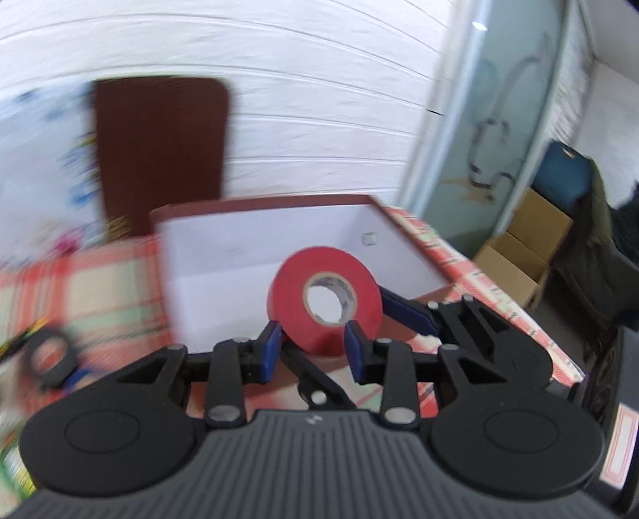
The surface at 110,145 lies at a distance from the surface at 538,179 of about 1.69 m.
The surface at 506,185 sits 1.14 m from the camera.
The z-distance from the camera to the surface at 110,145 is 0.31 m.
